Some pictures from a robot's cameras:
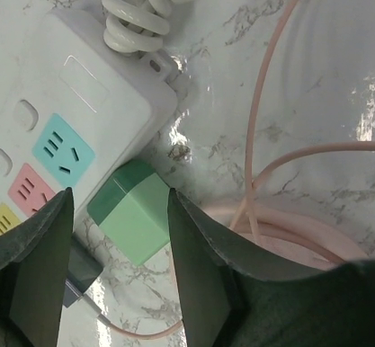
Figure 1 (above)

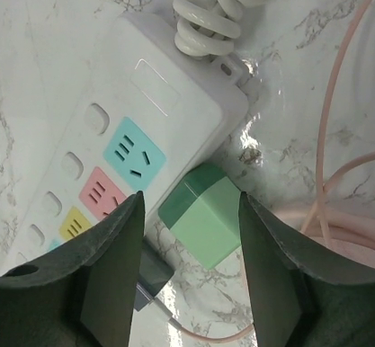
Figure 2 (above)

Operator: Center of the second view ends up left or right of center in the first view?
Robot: left
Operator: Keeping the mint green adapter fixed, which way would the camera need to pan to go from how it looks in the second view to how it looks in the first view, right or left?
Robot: right
